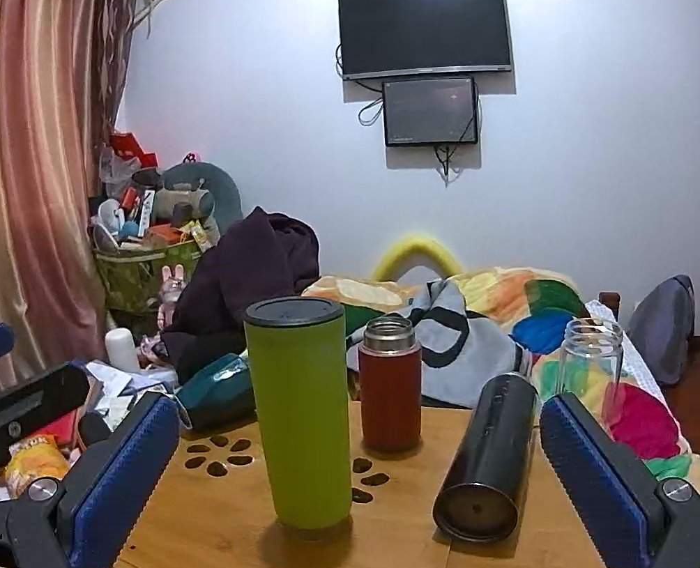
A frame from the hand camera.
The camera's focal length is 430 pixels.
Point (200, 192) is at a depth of 199 cm.
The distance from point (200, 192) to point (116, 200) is 52 cm.
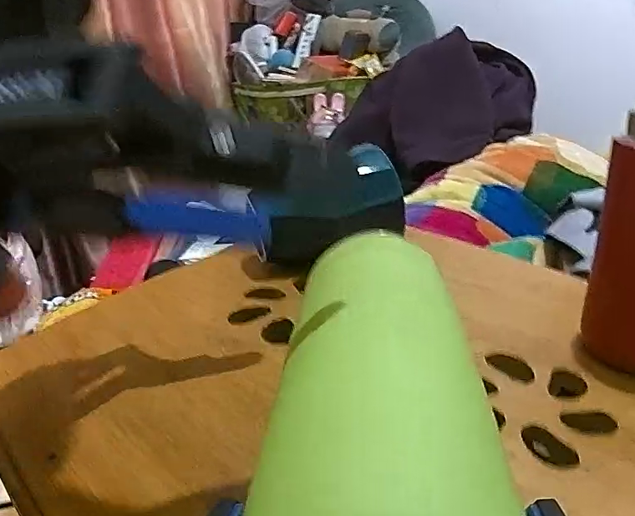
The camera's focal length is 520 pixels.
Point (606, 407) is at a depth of 19 cm.
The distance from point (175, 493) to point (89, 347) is 13 cm.
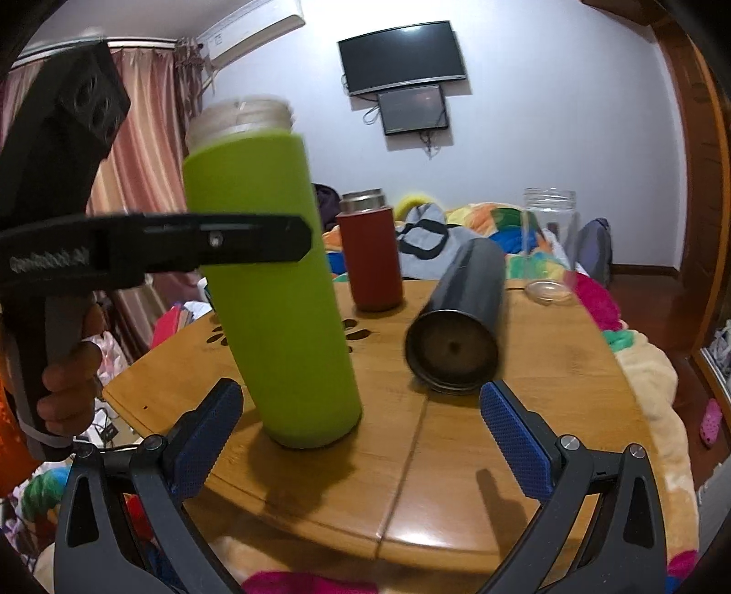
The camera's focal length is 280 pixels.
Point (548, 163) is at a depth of 130 cm.
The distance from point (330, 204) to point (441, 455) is 113 cm.
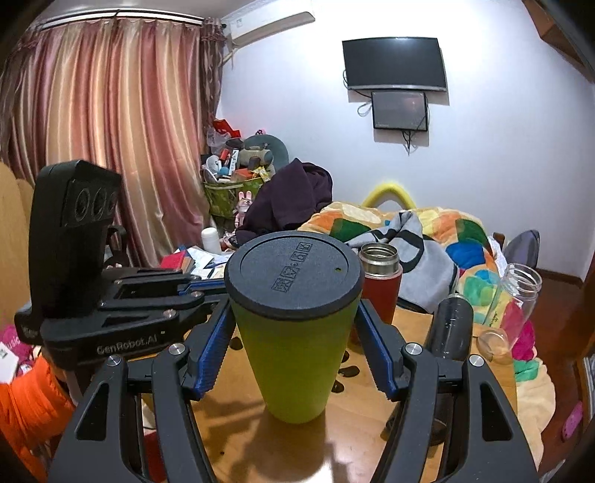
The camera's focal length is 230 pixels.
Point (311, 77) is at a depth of 152 cm.
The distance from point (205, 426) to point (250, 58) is 256 cm.
